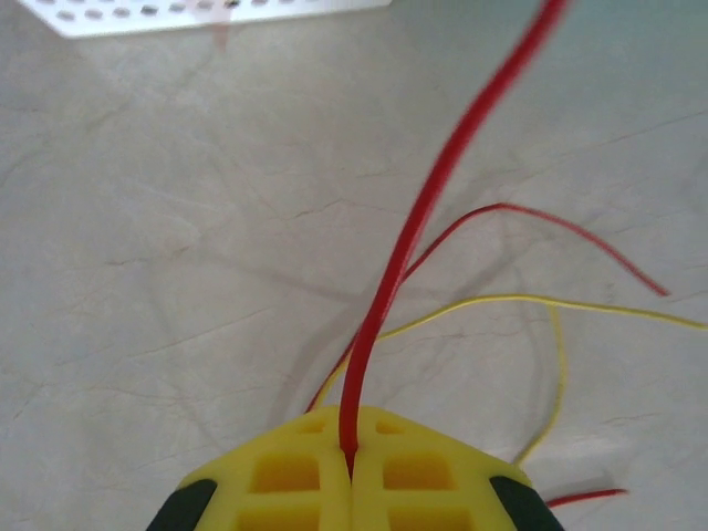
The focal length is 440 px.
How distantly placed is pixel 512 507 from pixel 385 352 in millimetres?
189

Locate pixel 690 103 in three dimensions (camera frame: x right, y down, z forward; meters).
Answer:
(0.201, -0.096, 0.252)

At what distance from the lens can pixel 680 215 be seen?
0.25 meters

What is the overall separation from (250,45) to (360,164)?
0.10m

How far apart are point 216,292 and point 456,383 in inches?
5.70

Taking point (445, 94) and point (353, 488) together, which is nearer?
point (353, 488)

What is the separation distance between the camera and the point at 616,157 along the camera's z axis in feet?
0.82

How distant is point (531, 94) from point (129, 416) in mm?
295

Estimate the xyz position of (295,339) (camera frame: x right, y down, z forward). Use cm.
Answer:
(-2.9, 4.1, 24.5)

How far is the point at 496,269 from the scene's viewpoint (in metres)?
0.25

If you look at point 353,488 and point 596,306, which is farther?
point 596,306

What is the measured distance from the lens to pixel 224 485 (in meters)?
0.06

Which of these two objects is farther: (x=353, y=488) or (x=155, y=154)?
(x=155, y=154)

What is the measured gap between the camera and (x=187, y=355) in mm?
244

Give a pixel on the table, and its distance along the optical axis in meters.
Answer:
[143,277], 0.246 meters

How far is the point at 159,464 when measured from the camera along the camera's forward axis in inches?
9.52

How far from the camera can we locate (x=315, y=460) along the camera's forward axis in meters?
0.07

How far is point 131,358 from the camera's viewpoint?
244 mm
